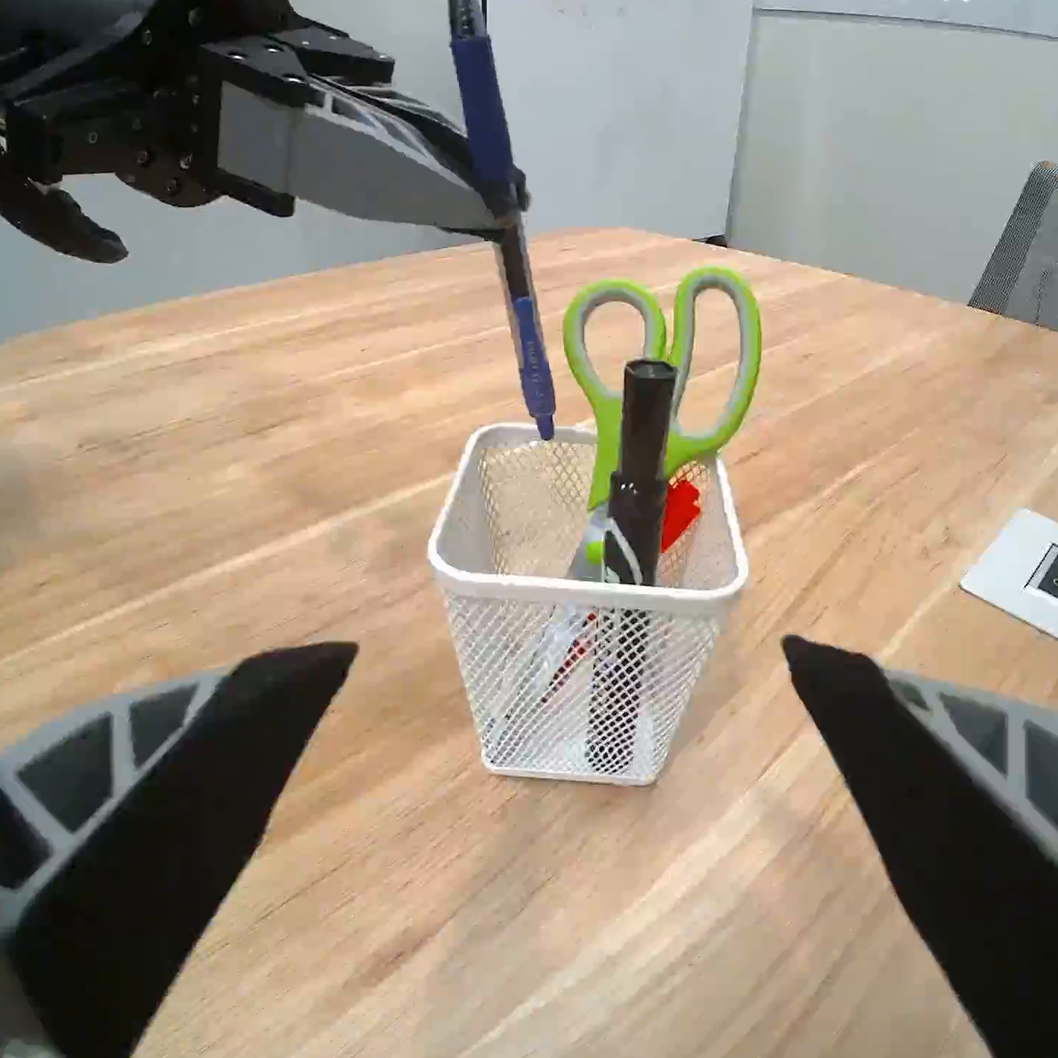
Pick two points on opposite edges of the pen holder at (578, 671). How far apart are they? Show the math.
Actual size ≈ 8.4 cm
Edge pixels: (442, 593), (725, 618)
Size in pixels = √((725 - 442)² + (618 - 593)²) = 284 px
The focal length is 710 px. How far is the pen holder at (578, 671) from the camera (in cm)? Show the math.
Depth = focal length × actual size / size in pixels = 710 × 8.4 / 284 = 21.0 cm
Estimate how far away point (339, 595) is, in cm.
35.2
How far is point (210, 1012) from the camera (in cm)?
18.5
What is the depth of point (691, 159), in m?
2.625
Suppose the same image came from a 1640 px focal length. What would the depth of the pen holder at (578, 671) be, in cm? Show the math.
Depth = focal length × actual size / size in pixels = 1640 × 8.4 / 284 = 48.5 cm
